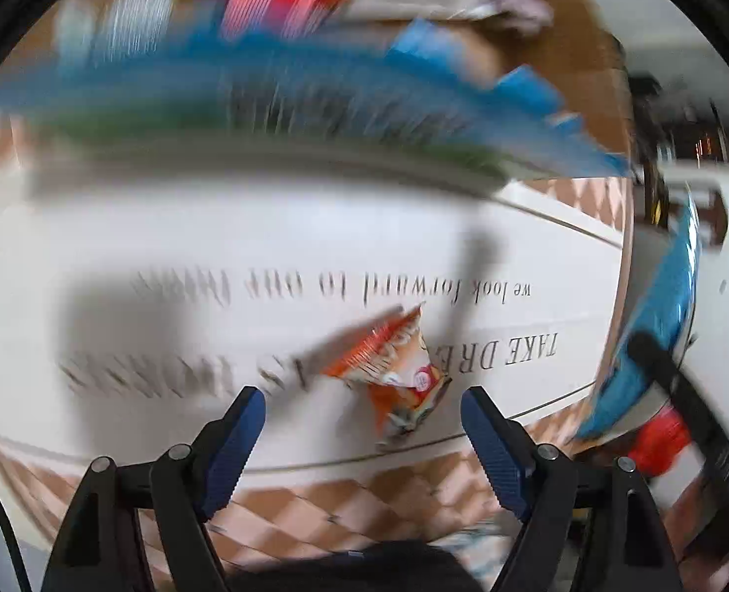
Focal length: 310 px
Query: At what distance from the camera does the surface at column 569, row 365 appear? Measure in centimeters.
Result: 29.0 cm.
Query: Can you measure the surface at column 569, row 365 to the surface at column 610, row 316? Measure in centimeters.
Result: 11.8 cm.
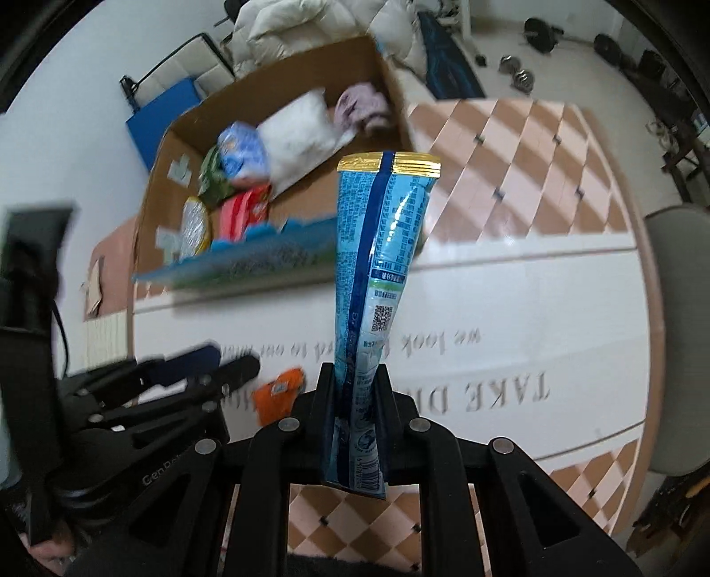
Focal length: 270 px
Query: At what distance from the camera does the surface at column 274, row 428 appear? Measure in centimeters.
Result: 7.3 cm.
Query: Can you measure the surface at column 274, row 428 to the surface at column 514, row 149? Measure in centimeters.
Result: 36.1 cm.
